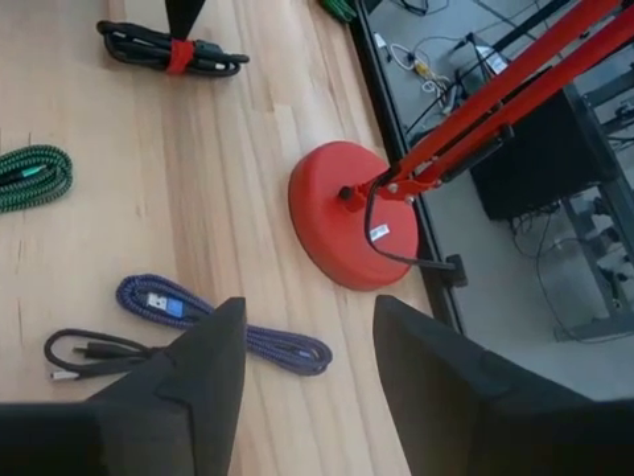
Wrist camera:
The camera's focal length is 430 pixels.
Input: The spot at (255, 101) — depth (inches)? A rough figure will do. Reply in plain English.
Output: The camera sees the spot at (255, 101) at a depth of 16in.
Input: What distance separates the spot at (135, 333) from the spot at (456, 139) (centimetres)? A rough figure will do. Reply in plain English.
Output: The spot at (135, 333) and the spot at (456, 139) sit about 27cm from each other.
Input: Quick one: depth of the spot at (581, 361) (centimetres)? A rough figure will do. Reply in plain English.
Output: From where the picture was taken, the spot at (581, 361) is about 257cm away.
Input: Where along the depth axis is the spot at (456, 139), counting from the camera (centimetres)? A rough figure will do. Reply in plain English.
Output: The distance from the camera to the spot at (456, 139) is 34cm.
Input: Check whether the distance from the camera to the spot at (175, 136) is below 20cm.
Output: No.
